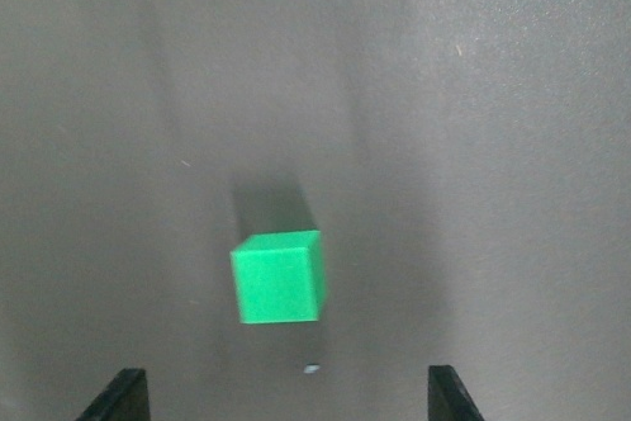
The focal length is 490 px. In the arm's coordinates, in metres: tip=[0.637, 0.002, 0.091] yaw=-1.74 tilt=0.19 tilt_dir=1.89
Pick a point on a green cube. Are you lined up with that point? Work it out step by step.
Green cube: at (279, 272)
Going straight down, the gripper lands at: (331, 300)
Offset right in the picture ≈ -0.019 m
Offset up in the picture ≈ 0.025 m
Picture right, in the arm's axes = (cos(yaw), sin(yaw)) = (cos(-1.74), sin(-1.74)) = (-0.168, -0.986)
Picture up, in the arm's axes = (-sin(yaw), cos(yaw)) = (0.986, -0.168)
Move = offset right · picture right + offset up · picture up = -0.019 · (-0.168, -0.986) + 0.025 · (0.986, -0.168) = (0.028, 0.015) m
Target = tip + move = (0.637, 0.002) + (0.028, 0.015) = (0.665, 0.017) m
Length of the move = √(0.028² + 0.015²) = 0.032 m
Lined up (within 0.02 m)? 0.032 ≥ 0.02, so no
